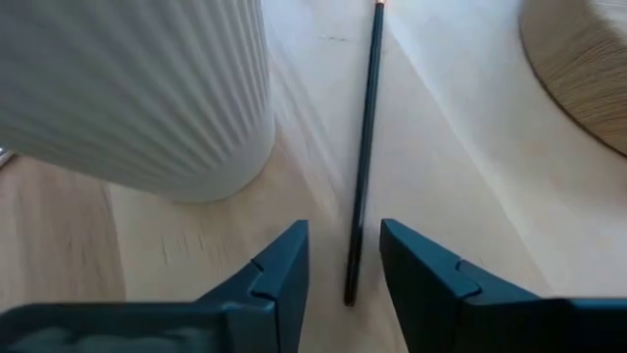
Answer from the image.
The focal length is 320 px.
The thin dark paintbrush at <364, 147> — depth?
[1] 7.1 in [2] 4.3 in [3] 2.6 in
2
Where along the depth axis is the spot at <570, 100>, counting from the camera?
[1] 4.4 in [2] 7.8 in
1
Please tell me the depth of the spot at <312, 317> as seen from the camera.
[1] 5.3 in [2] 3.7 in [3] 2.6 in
2
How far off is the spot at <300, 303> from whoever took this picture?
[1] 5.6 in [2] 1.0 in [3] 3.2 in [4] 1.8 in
3
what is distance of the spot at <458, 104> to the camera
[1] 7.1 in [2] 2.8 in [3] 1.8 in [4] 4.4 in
4
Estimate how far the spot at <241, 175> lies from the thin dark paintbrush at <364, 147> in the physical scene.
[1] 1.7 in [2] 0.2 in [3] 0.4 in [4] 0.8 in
1
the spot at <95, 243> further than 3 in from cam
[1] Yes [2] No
1
